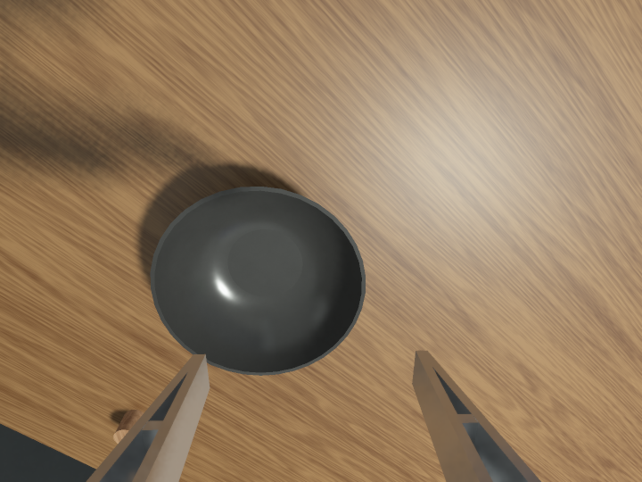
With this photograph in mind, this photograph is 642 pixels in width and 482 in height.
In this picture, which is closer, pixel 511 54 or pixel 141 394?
pixel 511 54

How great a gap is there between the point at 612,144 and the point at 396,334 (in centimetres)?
24.7

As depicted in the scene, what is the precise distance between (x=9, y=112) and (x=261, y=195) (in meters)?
0.19

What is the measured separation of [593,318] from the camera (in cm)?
36.6

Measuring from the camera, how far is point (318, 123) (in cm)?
28.0

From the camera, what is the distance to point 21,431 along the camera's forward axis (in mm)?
371

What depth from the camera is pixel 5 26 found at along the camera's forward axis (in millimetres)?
244

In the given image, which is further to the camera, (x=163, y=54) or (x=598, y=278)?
(x=598, y=278)

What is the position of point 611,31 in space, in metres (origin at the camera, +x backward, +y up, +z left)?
(-0.270, 0.156, -0.216)

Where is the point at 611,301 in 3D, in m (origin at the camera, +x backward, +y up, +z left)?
(-0.360, -0.060, -0.288)

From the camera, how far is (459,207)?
1.027 ft

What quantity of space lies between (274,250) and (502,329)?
24.2cm

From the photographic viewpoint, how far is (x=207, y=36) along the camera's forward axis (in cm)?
25.4

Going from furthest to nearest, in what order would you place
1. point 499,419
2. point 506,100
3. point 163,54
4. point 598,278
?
point 499,419 → point 598,278 → point 506,100 → point 163,54

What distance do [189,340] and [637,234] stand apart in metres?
0.41

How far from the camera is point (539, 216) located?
1.053ft

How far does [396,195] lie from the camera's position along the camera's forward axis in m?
0.30
